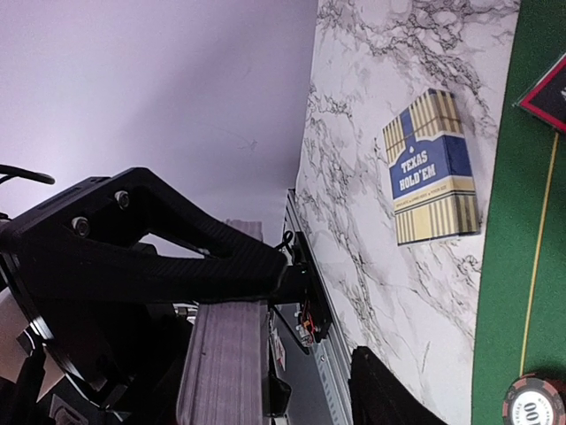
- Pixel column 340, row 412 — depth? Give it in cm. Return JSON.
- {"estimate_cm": 33.9}
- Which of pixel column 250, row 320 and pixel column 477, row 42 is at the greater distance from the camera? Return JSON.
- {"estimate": "pixel column 477, row 42"}
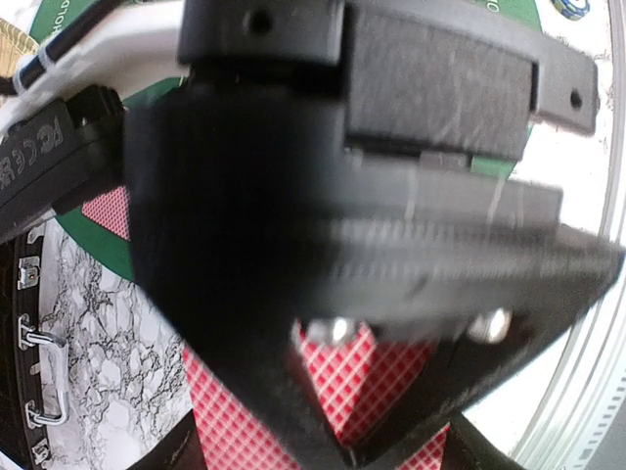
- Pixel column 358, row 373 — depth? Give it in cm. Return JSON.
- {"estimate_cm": 6.7}
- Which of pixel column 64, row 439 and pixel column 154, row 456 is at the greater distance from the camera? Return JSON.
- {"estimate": "pixel column 64, row 439"}
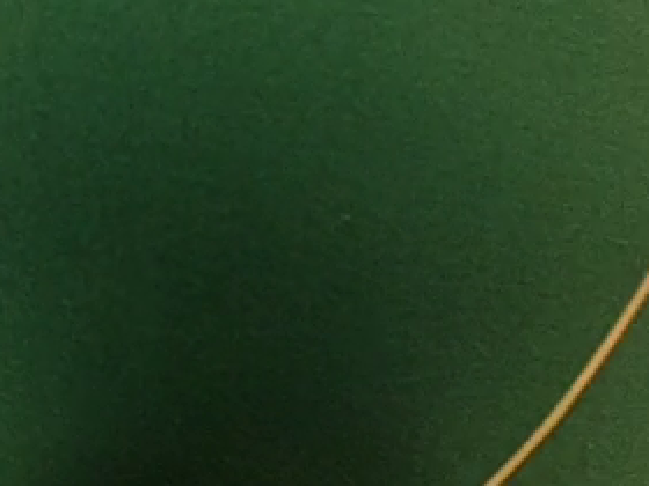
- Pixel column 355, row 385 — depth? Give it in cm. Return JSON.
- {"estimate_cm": 9.8}
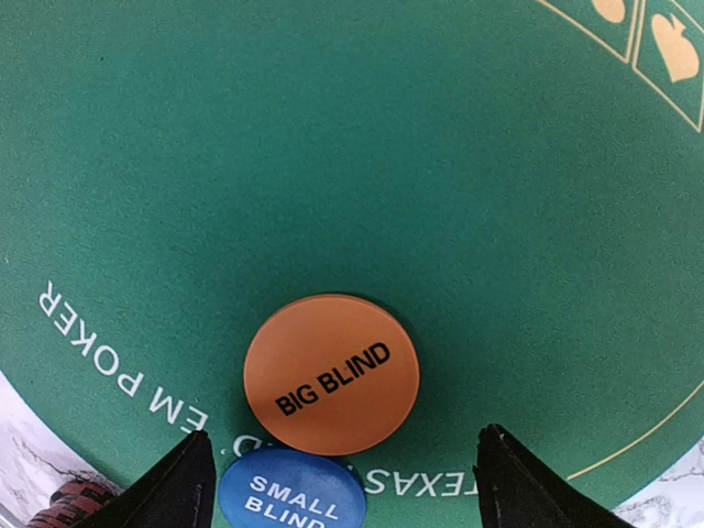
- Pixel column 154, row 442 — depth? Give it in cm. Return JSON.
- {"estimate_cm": 10.5}
